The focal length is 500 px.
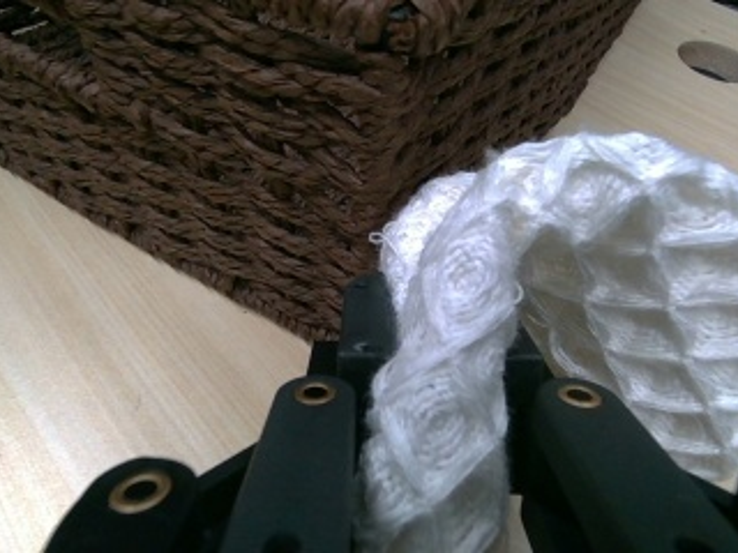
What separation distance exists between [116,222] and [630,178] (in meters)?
0.185

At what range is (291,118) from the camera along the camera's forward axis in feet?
0.399

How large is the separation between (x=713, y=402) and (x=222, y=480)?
8.3 centimetres

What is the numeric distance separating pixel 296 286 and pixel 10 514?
0.342 feet

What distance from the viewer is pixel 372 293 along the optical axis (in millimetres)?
96

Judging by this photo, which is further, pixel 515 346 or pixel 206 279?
pixel 206 279

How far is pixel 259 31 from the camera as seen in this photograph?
0.111 meters

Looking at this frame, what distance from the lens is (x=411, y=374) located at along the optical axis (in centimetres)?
6.9

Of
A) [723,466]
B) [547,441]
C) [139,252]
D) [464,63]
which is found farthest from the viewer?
[139,252]

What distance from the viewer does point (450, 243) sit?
7.4 centimetres

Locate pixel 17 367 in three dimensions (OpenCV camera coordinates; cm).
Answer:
(-11.8, 3.1, 16.7)

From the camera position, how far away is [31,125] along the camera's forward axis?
0.611ft

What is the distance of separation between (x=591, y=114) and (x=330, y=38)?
223 millimetres

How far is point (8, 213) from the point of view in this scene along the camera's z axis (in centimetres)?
20.6

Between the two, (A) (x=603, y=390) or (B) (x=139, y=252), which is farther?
(B) (x=139, y=252)

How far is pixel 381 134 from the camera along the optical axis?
0.114 m

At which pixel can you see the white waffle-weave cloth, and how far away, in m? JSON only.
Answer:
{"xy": [621, 312], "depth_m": 0.087}

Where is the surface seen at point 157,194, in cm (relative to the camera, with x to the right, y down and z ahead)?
(-7.2, -2.8, 17.0)
